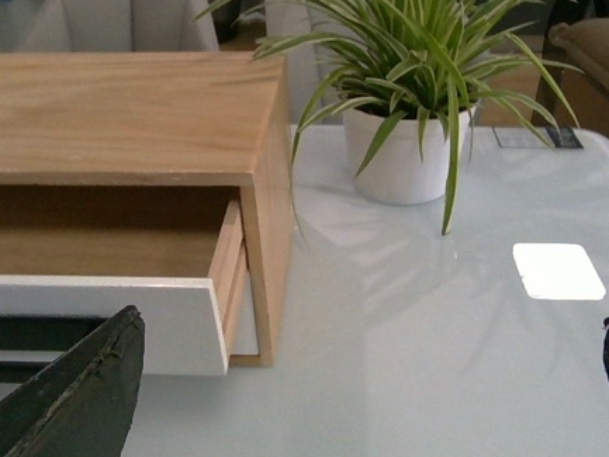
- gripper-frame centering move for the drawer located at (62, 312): left 6.6 inches / down 6.0 inches
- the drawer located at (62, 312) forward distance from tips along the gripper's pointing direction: 7.1 inches
